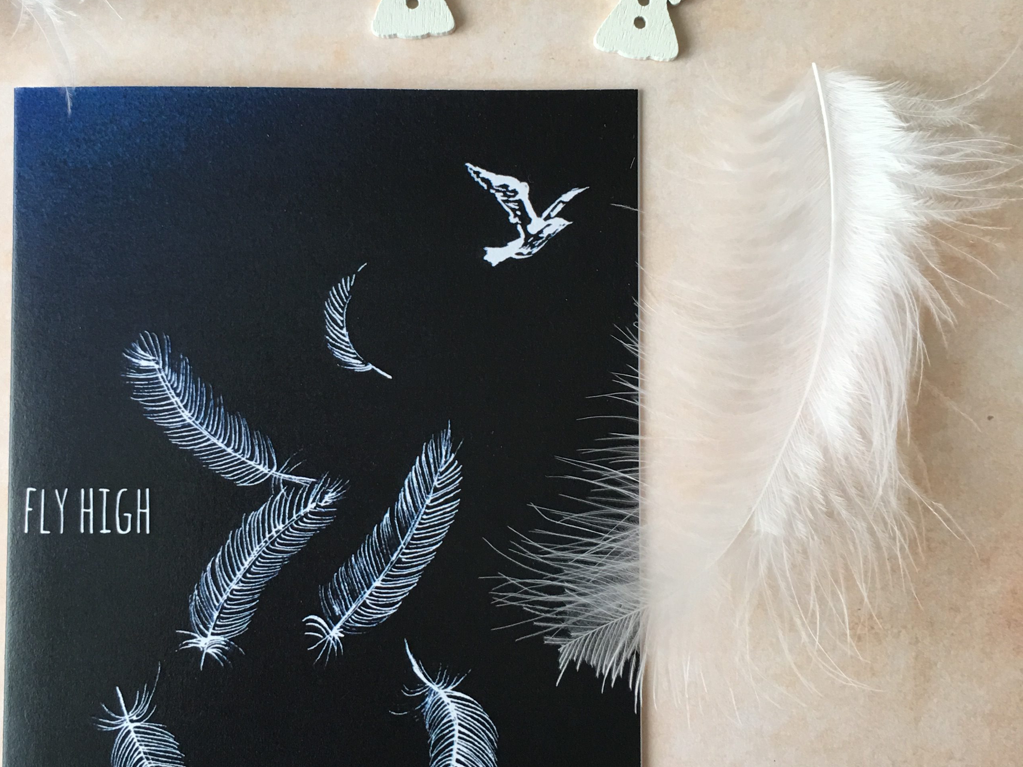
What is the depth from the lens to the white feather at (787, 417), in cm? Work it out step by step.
Edges: (892, 86), (617, 676)
True size parallel to the image plane ~ 10.7 cm
Apparent size = sqrt((892 - 617)**2 + (676 - 86)**2) = 651 px
Focal length ~ 1350 px
Depth = focal length * true size / apparent size = 1350 * 10.7 / 651 = 22.2 cm
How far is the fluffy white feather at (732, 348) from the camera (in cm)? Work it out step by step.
Edges: (891, 85), (613, 678)
True size parallel to the image plane ~ 10.8 cm
Apparent size = sqrt((891 - 613)**2 + (678 - 85)**2) = 655 px
Depth = focal length * true size / apparent size = 1350 * 10.8 / 655 = 22.3 cm
